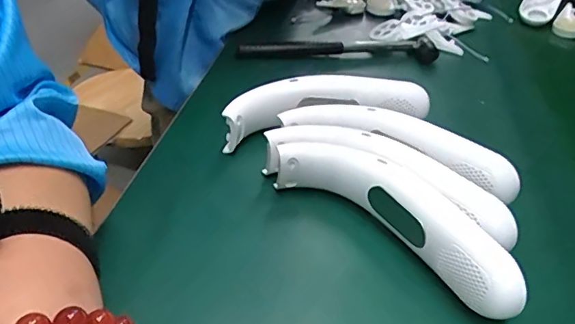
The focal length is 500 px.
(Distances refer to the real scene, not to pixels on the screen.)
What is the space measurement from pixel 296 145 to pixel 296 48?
10.10 inches

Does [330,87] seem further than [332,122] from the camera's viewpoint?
Yes

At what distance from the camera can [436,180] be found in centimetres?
36.6

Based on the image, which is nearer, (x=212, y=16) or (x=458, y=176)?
(x=458, y=176)

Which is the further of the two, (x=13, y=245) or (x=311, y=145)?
(x=311, y=145)

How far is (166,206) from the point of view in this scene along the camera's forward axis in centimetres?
39.6

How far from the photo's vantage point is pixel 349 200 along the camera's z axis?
0.405 m

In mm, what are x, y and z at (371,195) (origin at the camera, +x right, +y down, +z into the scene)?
(64, 25, 383)

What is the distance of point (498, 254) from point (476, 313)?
0.049m

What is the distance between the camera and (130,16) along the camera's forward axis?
0.663 meters

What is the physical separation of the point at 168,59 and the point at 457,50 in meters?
0.374

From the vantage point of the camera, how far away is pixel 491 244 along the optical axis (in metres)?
0.317

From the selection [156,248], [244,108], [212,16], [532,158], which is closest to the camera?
[156,248]

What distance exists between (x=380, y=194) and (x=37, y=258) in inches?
9.25

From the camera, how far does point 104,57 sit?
1.007 meters

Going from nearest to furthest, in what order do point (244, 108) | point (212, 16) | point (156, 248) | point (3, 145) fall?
point (3, 145) → point (156, 248) → point (244, 108) → point (212, 16)

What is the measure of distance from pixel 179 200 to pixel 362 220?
0.486ft

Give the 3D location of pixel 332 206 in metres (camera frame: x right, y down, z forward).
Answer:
(0.037, 0.036, 0.409)

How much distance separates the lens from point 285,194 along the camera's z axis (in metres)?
0.419

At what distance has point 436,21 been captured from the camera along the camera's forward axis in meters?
0.679

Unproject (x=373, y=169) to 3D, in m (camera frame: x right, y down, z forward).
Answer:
(0.064, 0.006, 0.378)

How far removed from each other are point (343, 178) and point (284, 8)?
41.9 cm

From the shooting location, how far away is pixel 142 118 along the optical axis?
1.026m
